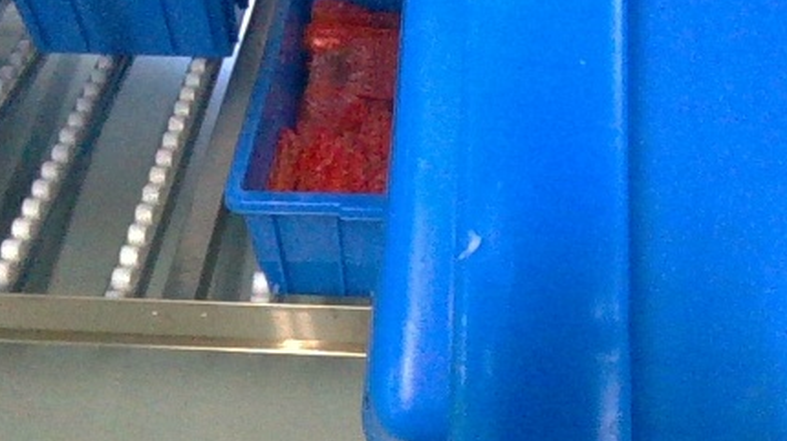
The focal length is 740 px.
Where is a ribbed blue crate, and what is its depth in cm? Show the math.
Location: (86, 4)
Edges: (15, 0), (237, 7)
Span in pixels = sqrt((237 - 15)^2 + (7 - 0)^2) = 222 px
Actual span ≈ 31.9 cm
Depth = focal length * actual span / span in pixels = 740 * 31.9 / 222 = 106.3 cm
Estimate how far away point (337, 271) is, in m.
0.796
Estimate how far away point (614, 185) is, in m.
0.071
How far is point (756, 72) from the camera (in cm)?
23.9
